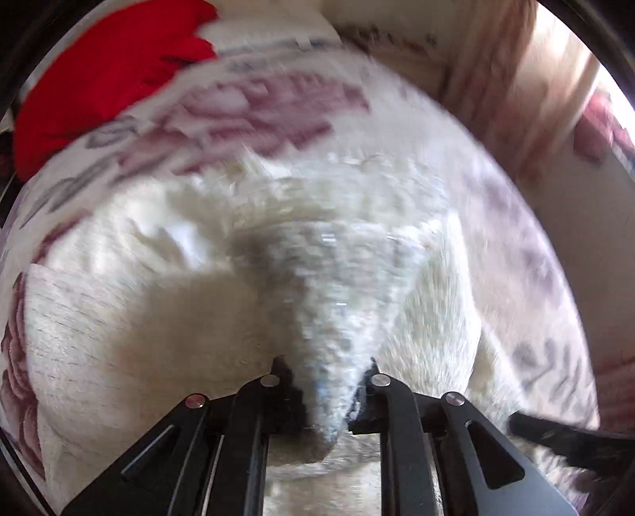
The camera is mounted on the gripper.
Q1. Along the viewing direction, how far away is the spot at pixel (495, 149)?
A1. 0.780 m

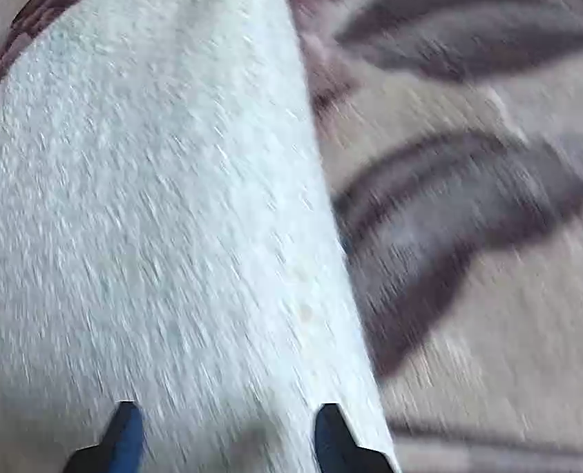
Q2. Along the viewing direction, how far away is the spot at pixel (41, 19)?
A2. 0.384 m

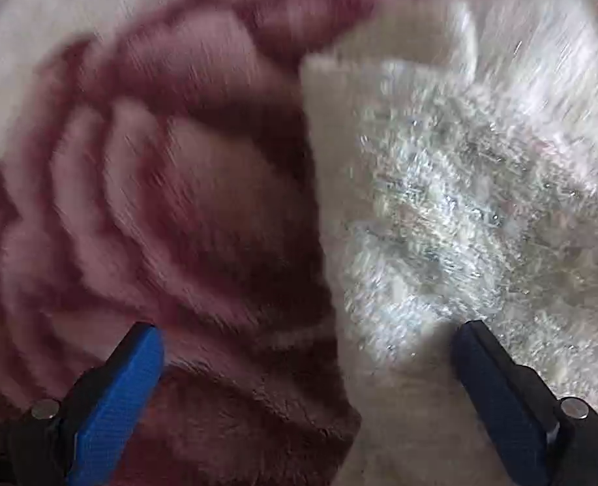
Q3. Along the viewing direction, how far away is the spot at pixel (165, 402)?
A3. 0.134 m

